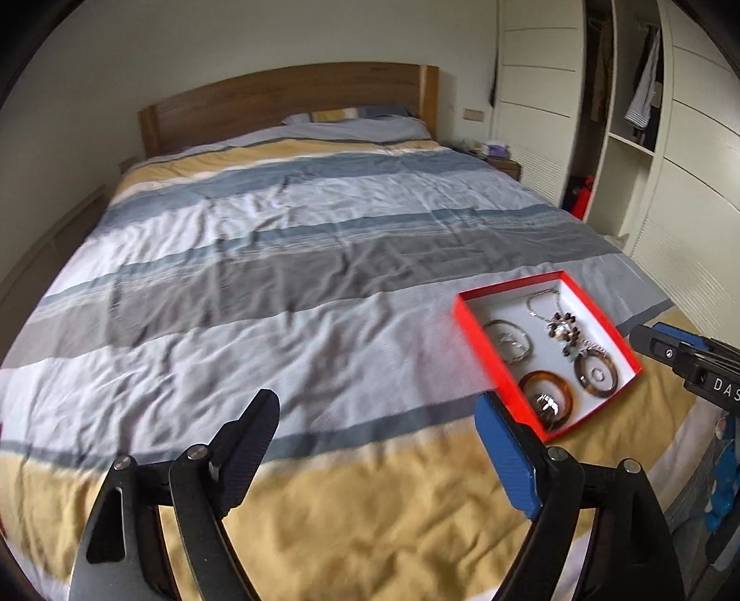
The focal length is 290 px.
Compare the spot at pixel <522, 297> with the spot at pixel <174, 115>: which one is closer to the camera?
The spot at pixel <522, 297>

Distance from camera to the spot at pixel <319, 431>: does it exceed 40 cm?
No

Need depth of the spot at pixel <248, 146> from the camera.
Approximately 114.6 cm

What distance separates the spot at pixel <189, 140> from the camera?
Approximately 127.5 cm

